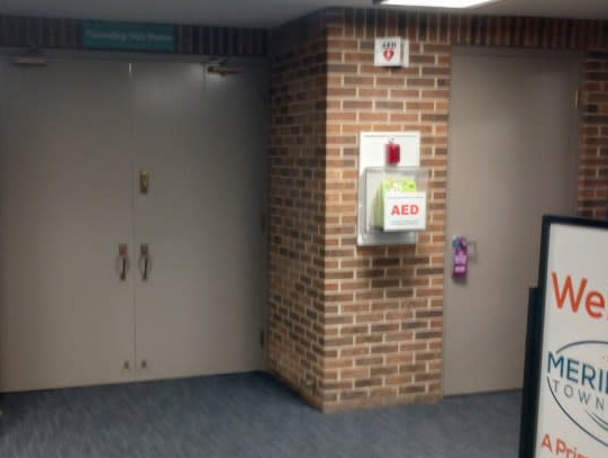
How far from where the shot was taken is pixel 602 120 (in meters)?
5.99

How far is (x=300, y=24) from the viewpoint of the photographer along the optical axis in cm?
561

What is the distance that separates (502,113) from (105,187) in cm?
285

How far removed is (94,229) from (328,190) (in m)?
1.79

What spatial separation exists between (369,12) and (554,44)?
1.39 meters

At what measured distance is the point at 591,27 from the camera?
5863mm

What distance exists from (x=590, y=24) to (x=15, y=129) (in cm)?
405

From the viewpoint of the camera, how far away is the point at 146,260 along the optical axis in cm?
602

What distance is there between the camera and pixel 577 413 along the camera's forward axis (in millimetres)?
2154

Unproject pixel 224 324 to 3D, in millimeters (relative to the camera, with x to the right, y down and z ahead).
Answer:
(-617, 738, 6273)

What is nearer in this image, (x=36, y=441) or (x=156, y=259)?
(x=36, y=441)

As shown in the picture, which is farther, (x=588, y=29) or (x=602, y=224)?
(x=588, y=29)

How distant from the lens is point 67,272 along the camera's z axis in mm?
5801

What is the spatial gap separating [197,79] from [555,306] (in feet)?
14.1

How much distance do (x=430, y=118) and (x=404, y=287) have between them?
113 centimetres

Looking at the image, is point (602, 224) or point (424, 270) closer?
point (602, 224)

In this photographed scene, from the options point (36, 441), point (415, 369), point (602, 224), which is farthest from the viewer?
point (415, 369)

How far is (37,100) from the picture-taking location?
5624 mm

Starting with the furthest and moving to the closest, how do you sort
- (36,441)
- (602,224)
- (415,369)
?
(415,369) > (36,441) > (602,224)

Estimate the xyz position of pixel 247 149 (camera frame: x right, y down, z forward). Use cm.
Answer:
(-43, -61, 624)

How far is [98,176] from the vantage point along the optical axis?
230 inches

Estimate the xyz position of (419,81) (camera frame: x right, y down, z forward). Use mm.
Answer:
(754, -963, 5467)

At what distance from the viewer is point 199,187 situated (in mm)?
6128
